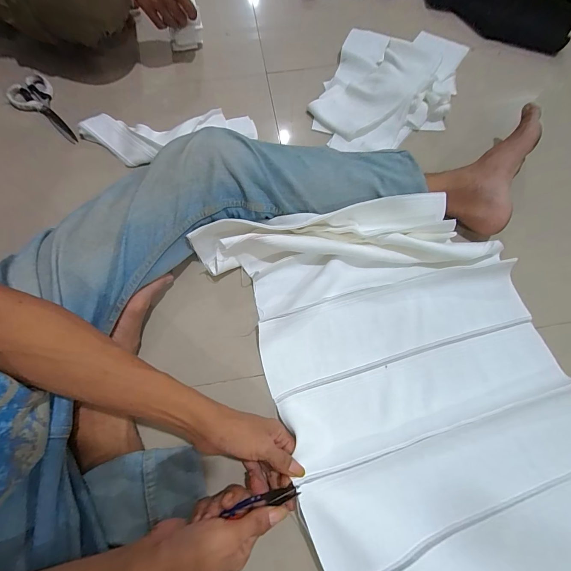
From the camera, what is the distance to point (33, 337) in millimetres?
270

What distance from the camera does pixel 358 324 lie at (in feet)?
1.50

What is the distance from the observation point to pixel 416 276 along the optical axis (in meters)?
0.47

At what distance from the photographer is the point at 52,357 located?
0.28 m

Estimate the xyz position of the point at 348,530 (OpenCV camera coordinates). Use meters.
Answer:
(0.072, 0.283, 0.351)

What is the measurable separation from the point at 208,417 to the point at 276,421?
9.2cm

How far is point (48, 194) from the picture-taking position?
1.845 feet

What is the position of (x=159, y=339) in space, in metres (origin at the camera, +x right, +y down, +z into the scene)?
(-0.184, 0.078, 0.443)

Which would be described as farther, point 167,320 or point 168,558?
point 167,320

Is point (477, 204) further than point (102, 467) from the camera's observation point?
Yes

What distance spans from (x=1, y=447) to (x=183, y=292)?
0.849 ft

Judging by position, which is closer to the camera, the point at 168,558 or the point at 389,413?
the point at 168,558

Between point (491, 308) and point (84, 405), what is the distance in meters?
0.57

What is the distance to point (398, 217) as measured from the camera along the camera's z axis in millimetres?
484

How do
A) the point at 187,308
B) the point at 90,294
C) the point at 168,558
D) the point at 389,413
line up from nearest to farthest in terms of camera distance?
the point at 168,558 → the point at 90,294 → the point at 389,413 → the point at 187,308

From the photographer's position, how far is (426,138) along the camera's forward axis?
2.006 feet

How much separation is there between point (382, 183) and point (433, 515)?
452 millimetres

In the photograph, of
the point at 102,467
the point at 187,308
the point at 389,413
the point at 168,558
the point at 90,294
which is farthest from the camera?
the point at 187,308

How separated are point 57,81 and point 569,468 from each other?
1.10 m

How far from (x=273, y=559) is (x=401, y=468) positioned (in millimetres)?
194

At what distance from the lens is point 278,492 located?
0.34 m

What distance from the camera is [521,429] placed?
0.41 metres

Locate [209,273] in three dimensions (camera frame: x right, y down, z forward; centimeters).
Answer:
(-12.0, -1.9, 48.0)
